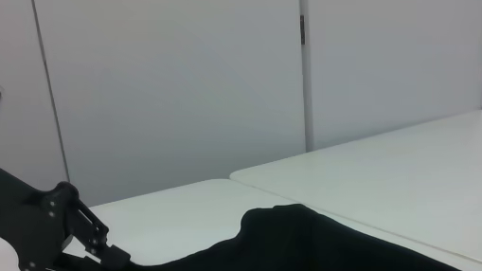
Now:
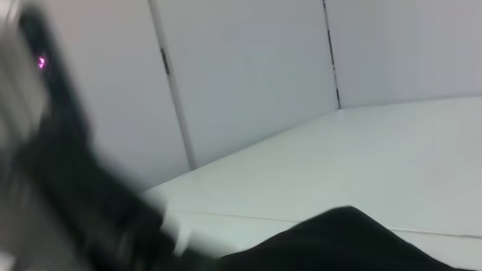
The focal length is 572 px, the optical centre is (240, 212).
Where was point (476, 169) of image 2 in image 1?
out of view
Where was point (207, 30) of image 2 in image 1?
[354, 4]
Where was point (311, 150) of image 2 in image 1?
[444, 155]
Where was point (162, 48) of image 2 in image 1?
[302, 16]
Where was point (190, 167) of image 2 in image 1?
[306, 149]
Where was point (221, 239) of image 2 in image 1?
hidden
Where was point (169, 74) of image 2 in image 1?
[304, 44]
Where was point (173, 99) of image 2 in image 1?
[302, 74]
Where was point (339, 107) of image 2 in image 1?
out of view
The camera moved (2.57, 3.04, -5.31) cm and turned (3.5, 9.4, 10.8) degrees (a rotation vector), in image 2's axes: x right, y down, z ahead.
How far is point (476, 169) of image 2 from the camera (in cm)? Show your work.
In image 1: out of view, so can't triangulate
Depth by eye ~ 64.9 cm
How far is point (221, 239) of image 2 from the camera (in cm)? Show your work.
In image 1: hidden, so can't triangulate
Depth by eye ~ 61.6 cm
